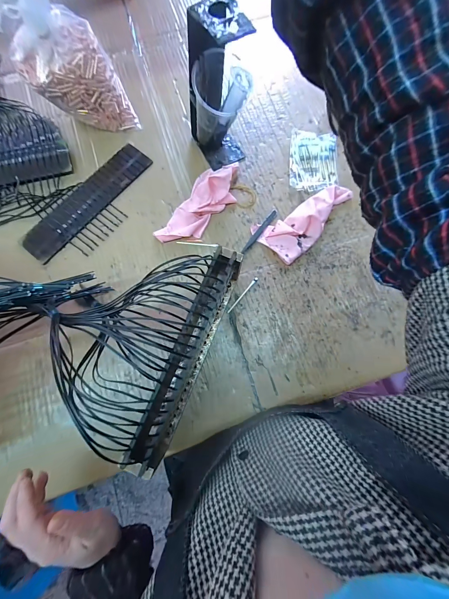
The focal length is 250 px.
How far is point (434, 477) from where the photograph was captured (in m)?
0.138

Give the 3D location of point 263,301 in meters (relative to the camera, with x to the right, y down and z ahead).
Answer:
(0.065, 0.004, 0.412)

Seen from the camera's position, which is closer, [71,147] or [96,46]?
[96,46]

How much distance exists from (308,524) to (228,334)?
0.861 ft

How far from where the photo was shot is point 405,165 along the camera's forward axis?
0.591 feet

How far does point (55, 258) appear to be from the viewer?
424mm

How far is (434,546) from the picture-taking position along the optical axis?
13.5 cm

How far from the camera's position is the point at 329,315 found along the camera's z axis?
410 millimetres

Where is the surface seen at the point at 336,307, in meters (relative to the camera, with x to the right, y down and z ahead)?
(0.188, 0.014, 0.414)

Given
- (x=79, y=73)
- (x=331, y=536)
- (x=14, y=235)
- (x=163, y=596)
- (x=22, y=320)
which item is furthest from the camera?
(x=14, y=235)

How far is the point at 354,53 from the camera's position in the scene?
0.182m

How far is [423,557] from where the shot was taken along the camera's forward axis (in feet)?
0.443

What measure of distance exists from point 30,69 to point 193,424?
59.8 cm

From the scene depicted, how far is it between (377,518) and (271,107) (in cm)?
63.6

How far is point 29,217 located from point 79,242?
104 mm

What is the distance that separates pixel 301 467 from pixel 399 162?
246 mm

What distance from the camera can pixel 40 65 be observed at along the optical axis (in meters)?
0.370

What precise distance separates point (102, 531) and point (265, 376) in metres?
0.265

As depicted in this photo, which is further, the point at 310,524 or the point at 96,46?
the point at 96,46

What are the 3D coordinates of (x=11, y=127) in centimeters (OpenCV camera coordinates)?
(-40.5, -32.7, 46.7)

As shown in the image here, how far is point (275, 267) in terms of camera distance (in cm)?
42.9

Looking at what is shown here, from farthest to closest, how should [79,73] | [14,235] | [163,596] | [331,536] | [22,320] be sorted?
[14,235], [79,73], [22,320], [163,596], [331,536]

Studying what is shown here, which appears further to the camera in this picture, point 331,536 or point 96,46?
point 96,46
